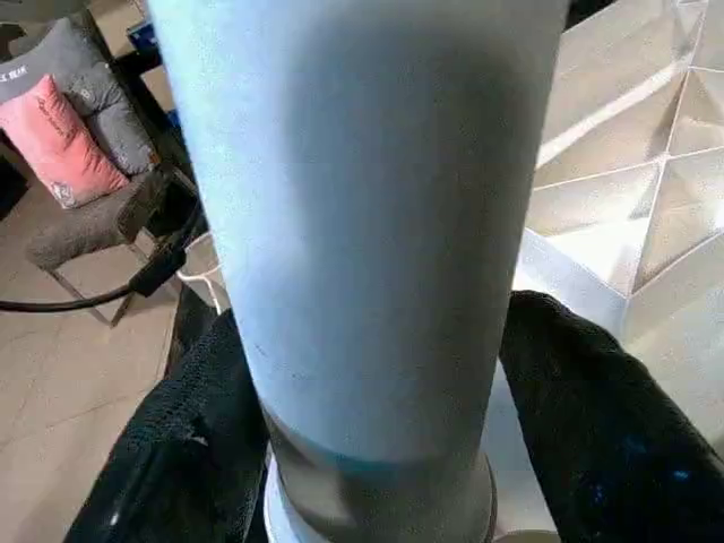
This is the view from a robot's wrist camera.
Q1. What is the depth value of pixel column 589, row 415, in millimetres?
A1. 68 mm.

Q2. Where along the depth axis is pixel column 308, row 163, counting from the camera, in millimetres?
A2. 48 mm.

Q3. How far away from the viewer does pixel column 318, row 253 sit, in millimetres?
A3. 53 mm.

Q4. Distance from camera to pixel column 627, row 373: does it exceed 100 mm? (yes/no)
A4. No.

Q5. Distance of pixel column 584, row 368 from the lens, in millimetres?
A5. 72 mm.

